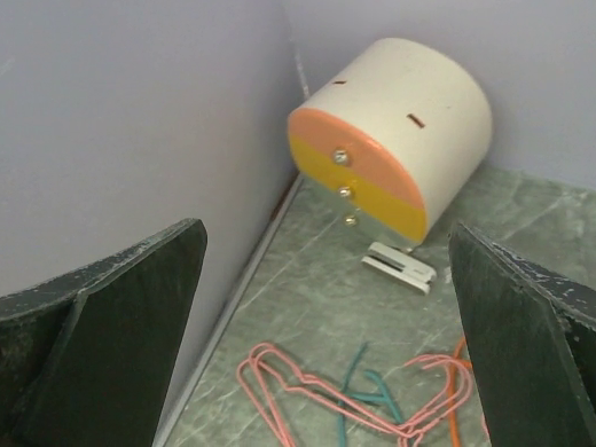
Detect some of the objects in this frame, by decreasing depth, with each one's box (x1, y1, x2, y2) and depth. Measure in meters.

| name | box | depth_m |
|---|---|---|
| white plastic clip | [362, 242, 437, 295] | 0.649 |
| teal cord | [343, 391, 384, 405] | 0.574 |
| teal cord | [363, 370, 405, 424] | 0.573 |
| pink cord | [237, 343, 473, 447] | 0.555 |
| white cylindrical container | [288, 38, 492, 248] | 0.500 |

